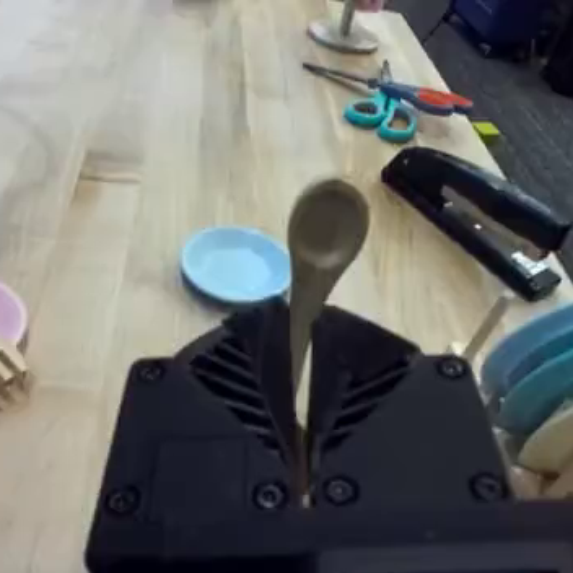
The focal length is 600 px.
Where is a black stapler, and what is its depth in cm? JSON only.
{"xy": [505, 227], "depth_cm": 47.0}
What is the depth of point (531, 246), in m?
0.460
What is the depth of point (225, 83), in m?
0.642
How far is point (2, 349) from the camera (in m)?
0.306
